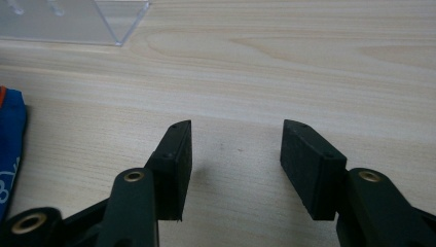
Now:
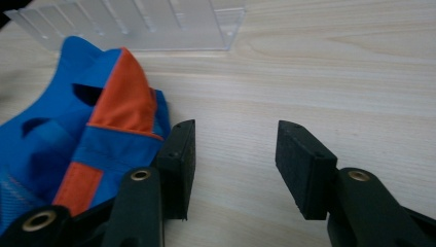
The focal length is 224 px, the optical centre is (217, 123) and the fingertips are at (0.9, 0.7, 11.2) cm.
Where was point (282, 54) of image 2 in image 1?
[179, 53]
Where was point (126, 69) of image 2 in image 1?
out of view
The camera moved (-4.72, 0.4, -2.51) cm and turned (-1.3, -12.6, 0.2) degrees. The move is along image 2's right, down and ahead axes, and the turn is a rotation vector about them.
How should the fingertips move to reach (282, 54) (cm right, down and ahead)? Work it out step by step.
Match in image 1: (179, 53)
Lens distortion: small
Corrected for the turn = (179, 53) rotated by (1.3, 12.6, -0.2) degrees = (228, 48)
Shift in x = 228 - 282 = -54 px
Pixels from centre = 228 - 217 = 11 px
Depth = (focal length * move right - pixels from centre * move ahead) / shift = (224 * (-4.72) - 11 * (-2.51)) / (-54) = (-1057.28 - (-27.61)) / (-54) = -1029.67 / (-54) = 19.1 cm
Right of the camera = (x - centre x) * depth / focal length = (282 - 217) * 19.1 / 224 = 5.5 cm
Down from the camera = (y - centre y) * depth / focal length = (54 - 123) * 19.1 / 224 = -5.9 cm
Offset = (right, down, depth) - fingertips = (5.5, -5.9, 19.1) - (0.9, 0.7, 11.2) = (4.6, -6.6, 7.9) cm
Between the fingers? no
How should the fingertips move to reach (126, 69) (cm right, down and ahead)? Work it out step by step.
Match in image 1: out of view, so can't triangulate
Depth ≈ 14.2 cm
Right of the camera = (x - centre x) * depth / focal length = (126 - 217) * 14.2 / 224 = -5.8 cm
Down from the camera = (y - centre y) * depth / focal length = (69 - 123) * 14.2 / 224 = -3.4 cm
Offset = (right, down, depth) - fingertips = (-5.8, -3.4, 14.2) - (0.9, 0.7, 11.2) = (-6.7, -4.1, 3.0) cm
Between the fingers? no
